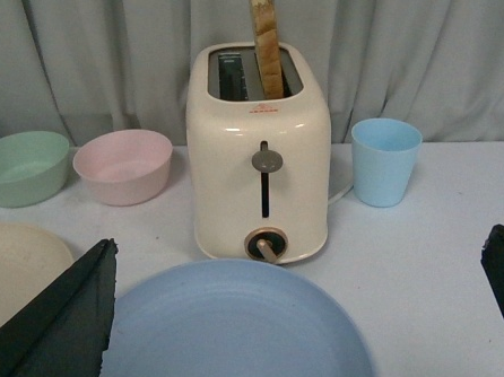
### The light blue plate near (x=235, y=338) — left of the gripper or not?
yes

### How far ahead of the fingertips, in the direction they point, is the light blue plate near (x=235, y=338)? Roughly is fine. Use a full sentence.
Moving straight along its axis, the tool tip reaches the level of the light blue plate near (x=235, y=338) after 16cm.

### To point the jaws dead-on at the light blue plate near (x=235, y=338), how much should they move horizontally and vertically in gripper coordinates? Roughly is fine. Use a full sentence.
In the end effector's frame, pointing the fingers straight at the light blue plate near (x=235, y=338) calls for a shift of 2cm to the left and 25cm down.

